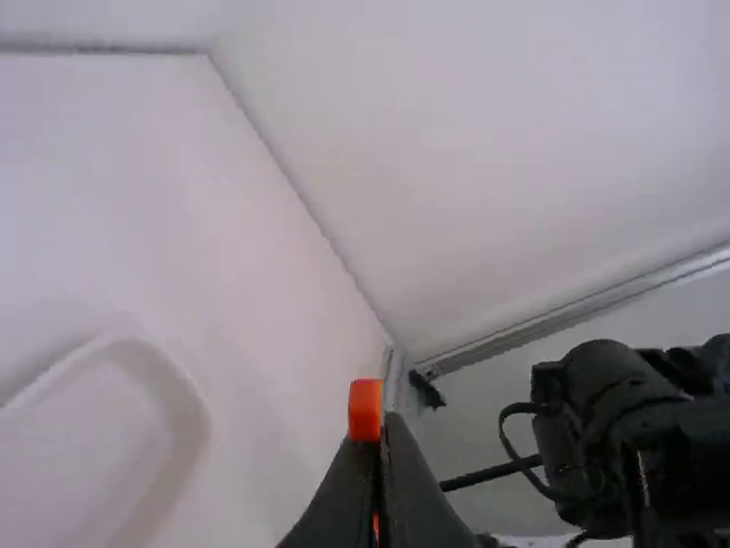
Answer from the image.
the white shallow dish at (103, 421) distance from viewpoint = 14.2 inches.
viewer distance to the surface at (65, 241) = 15.9 inches.
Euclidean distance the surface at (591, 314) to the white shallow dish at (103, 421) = 32.6 inches.
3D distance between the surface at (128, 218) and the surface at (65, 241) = 3.4 inches.
